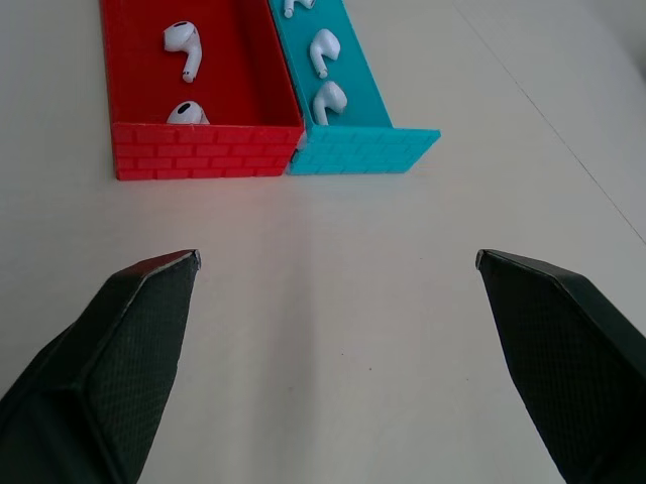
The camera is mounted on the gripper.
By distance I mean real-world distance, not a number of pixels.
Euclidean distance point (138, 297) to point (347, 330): 13.7 centimetres.
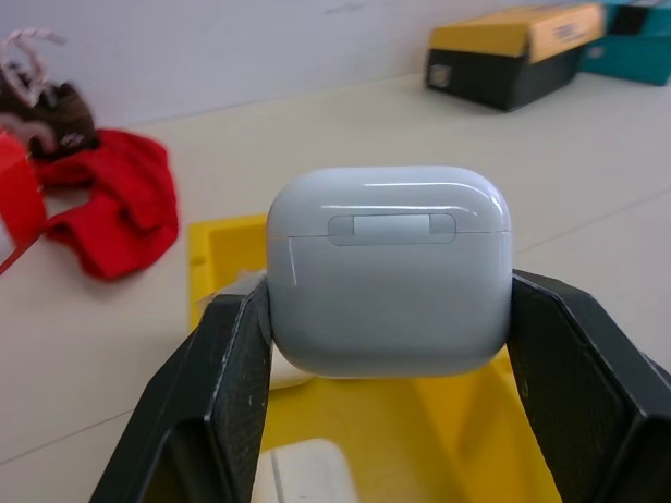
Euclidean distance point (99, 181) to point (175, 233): 7.6 centimetres.
